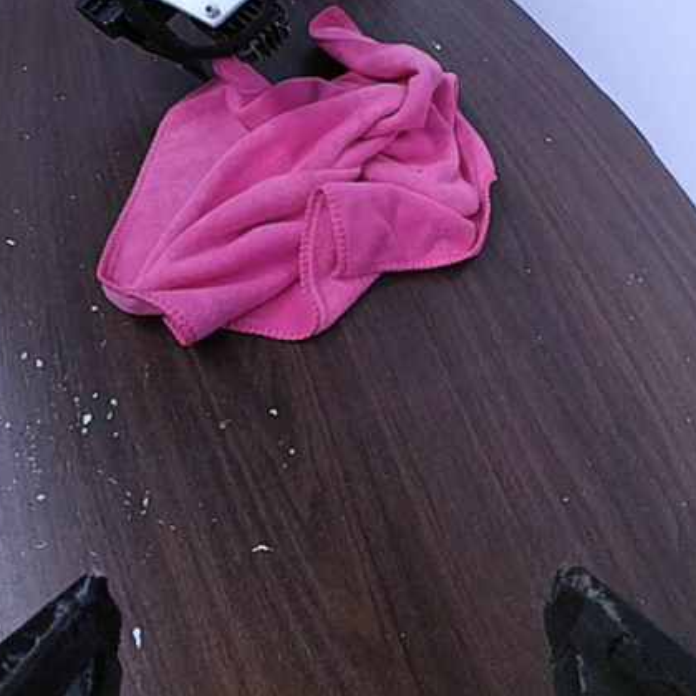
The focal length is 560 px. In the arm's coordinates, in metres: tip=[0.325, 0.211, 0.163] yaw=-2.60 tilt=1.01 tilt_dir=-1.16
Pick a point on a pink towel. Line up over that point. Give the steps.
Pink towel: at (282, 193)
Spot straight below the gripper: (260, 627)
Error right in the image ≈ -0.003 m
Error up in the image ≈ 0.208 m
Image right, in the arm's axes = (cos(yaw), sin(yaw)) = (cos(-2.60), sin(-2.60)) = (-0.857, -0.516)
Image up, in the arm's axes = (-sin(yaw), cos(yaw)) = (0.516, -0.857)
Move = error right × image right + error up × image up = -0.003 × (-0.857, -0.516) + 0.208 × (0.516, -0.857) = (0.110, -0.177) m
Goal = tip + move = (0.325, 0.211) + (0.110, -0.177) = (0.435, 0.034) m
Length of the move = √(0.110² + (-0.177)²) = 0.208 m
Lined up to begin with (within 0.02 m)? 0.208 ≥ 0.02, so no
